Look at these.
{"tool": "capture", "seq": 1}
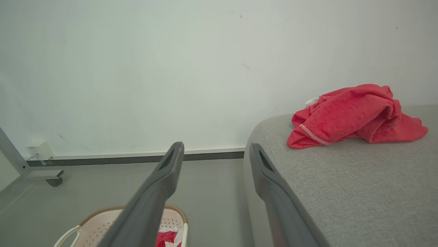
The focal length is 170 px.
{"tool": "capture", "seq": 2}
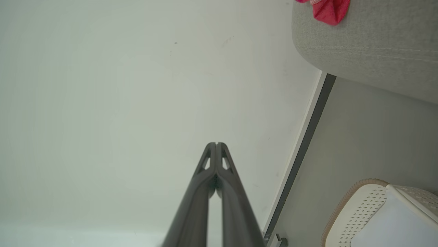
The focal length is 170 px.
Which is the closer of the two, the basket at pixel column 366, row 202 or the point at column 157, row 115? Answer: The basket at pixel column 366, row 202
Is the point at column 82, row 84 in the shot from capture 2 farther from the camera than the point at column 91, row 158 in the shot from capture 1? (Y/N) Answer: N
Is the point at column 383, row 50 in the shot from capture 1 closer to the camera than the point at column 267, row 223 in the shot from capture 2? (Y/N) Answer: Y
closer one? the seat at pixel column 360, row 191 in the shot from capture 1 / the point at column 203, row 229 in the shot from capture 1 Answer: The seat at pixel column 360, row 191 in the shot from capture 1
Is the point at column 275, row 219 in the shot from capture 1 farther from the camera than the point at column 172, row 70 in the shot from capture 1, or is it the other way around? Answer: The point at column 172, row 70 in the shot from capture 1
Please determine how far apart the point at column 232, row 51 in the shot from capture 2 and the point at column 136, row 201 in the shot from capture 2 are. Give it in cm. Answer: About 82.2 cm
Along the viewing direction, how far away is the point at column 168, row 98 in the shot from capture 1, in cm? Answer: About 69.5 cm
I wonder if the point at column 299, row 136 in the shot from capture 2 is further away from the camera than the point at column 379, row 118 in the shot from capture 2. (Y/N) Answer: Y
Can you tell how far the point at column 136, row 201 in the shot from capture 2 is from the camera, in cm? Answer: About 84.2 cm
